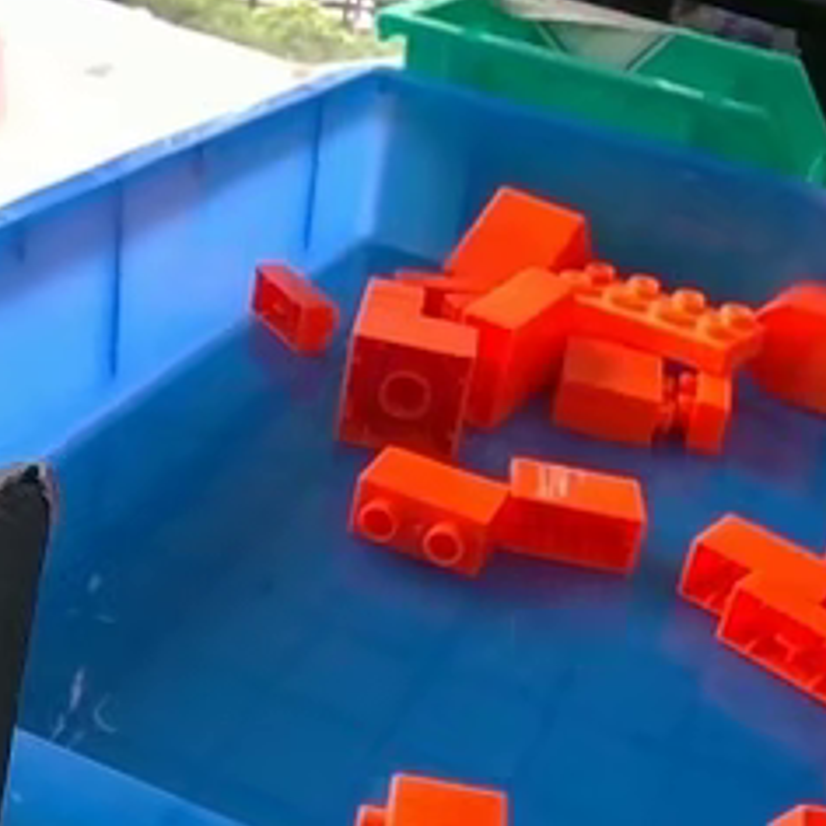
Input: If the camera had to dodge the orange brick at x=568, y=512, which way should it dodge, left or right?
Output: Left
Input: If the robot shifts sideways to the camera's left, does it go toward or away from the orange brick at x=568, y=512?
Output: Away from
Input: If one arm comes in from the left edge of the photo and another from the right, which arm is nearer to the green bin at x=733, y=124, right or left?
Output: Right
